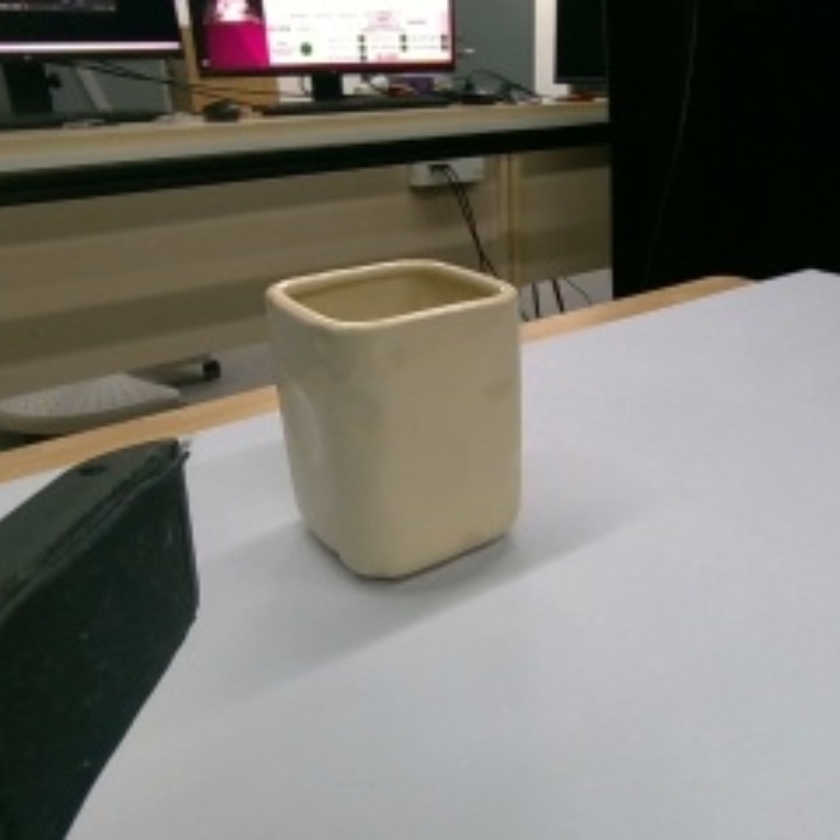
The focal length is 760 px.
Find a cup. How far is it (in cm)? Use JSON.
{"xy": [393, 330], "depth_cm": 25.5}
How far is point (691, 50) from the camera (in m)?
1.449
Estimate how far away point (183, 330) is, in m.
1.461
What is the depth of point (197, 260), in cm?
142.5
